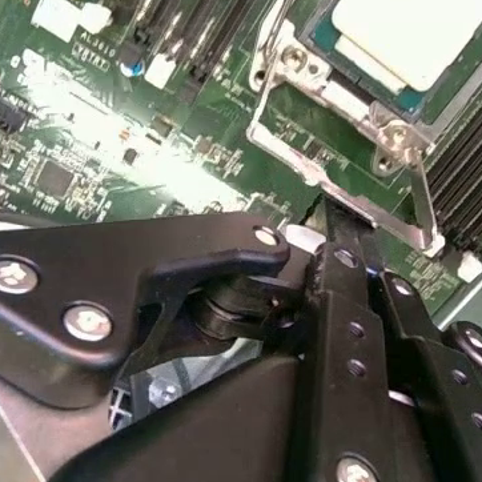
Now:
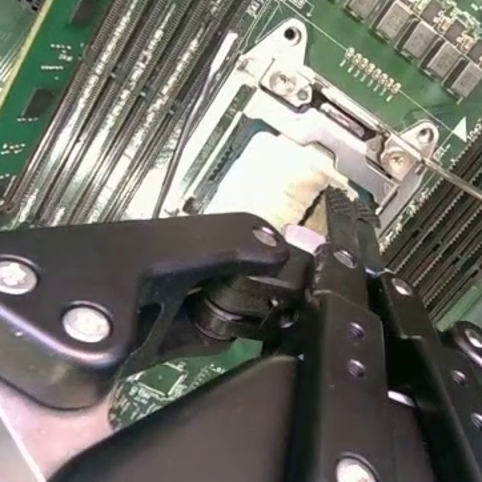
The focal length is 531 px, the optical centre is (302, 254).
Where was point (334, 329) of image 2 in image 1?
on the gripper
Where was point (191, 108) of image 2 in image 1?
out of view
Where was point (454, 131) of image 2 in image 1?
out of view
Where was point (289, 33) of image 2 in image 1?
out of view
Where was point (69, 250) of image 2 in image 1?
on the gripper
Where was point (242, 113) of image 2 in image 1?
out of view
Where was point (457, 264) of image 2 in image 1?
out of view
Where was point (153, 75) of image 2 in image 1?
out of view
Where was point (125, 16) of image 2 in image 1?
out of view
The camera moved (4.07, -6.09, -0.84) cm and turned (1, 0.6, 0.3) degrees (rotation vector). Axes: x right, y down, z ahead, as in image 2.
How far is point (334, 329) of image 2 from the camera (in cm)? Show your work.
Match in image 1: it moves with the camera, so can't triangulate
Estimated depth ≈ 8.9 cm
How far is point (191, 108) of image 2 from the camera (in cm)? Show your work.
Match in image 1: out of view, so can't triangulate
Estimated depth ≈ 17.1 cm
